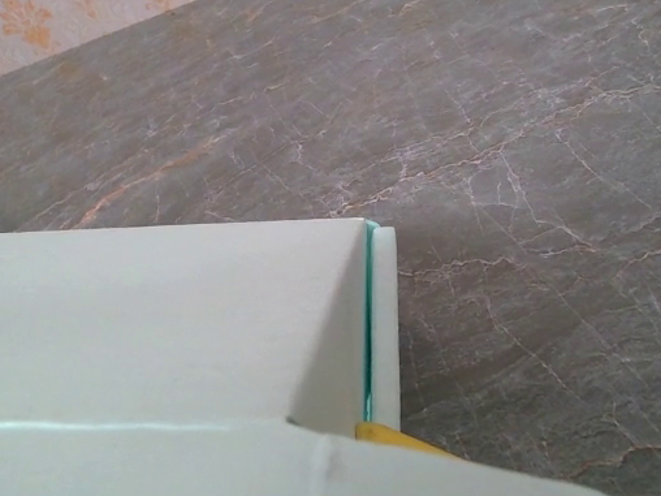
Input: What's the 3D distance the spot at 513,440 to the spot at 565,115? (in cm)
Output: 13.0 centimetres.
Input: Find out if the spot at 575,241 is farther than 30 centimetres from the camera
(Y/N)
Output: N.
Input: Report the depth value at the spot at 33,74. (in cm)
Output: 51.9 centimetres.
